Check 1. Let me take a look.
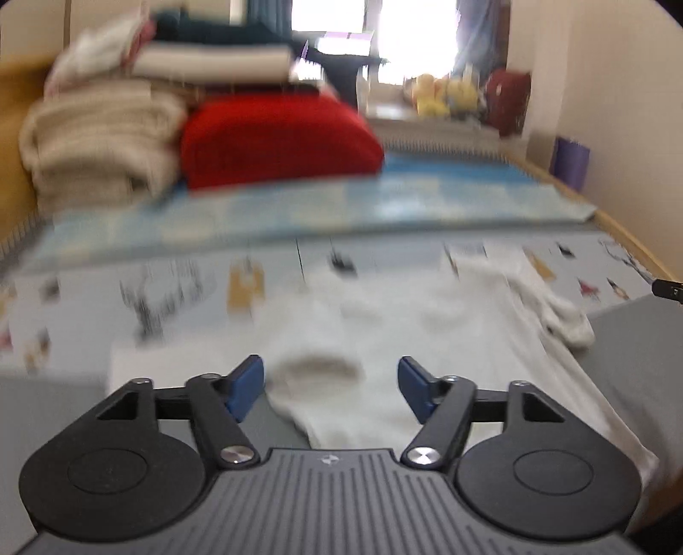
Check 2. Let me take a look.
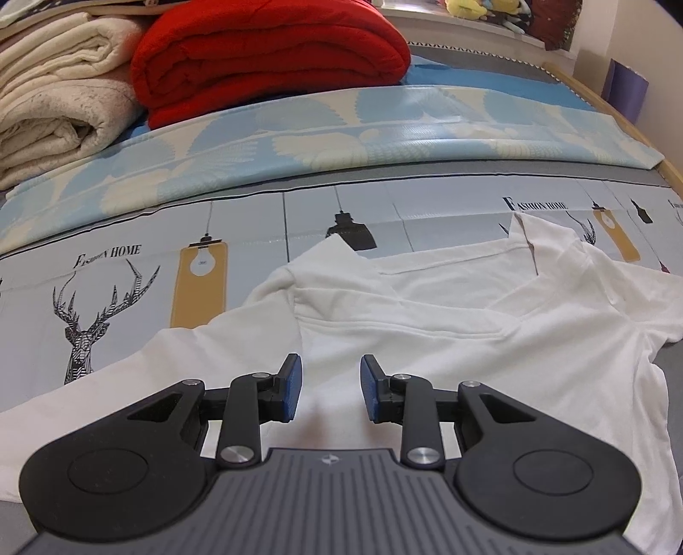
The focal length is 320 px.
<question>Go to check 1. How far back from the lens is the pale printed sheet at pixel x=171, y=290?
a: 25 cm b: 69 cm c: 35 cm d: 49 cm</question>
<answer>d</answer>
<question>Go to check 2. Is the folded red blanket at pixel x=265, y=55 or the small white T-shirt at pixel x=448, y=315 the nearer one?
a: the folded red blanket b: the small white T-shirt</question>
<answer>b</answer>
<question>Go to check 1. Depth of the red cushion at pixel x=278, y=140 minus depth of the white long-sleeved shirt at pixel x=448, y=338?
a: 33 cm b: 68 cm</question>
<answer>a</answer>
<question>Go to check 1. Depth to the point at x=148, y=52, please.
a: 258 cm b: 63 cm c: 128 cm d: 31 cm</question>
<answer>b</answer>
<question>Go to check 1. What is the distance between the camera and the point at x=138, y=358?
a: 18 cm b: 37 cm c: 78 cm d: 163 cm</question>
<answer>b</answer>
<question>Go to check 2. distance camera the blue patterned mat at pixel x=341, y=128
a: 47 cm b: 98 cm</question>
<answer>a</answer>
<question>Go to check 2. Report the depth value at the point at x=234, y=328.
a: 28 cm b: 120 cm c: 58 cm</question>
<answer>a</answer>
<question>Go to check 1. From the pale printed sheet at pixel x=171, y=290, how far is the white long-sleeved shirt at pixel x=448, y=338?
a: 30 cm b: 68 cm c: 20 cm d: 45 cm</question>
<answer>d</answer>
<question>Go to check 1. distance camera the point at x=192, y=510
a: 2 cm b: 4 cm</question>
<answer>b</answer>
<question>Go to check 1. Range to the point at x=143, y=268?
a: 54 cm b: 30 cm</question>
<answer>a</answer>
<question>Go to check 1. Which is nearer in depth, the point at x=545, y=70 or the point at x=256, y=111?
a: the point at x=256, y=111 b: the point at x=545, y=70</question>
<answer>a</answer>
